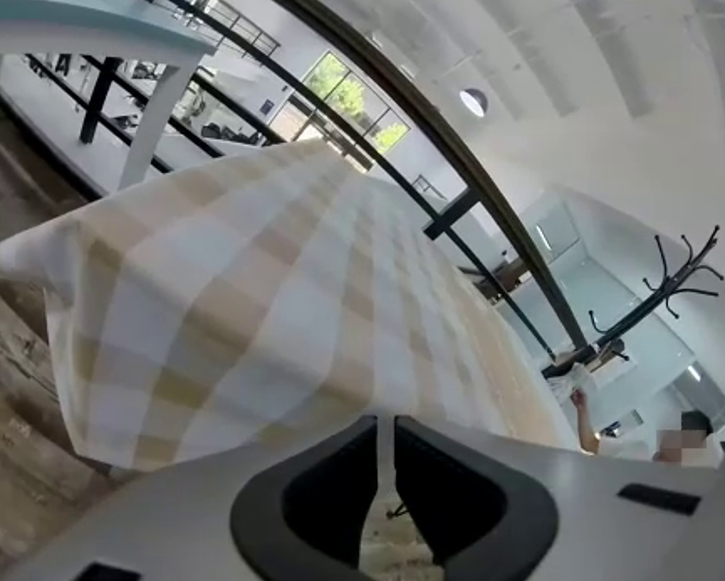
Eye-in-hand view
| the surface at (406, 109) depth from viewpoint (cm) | 65 |
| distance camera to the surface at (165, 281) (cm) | 10 |
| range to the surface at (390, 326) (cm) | 20 |
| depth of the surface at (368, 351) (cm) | 16 |
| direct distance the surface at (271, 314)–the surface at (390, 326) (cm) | 10 |
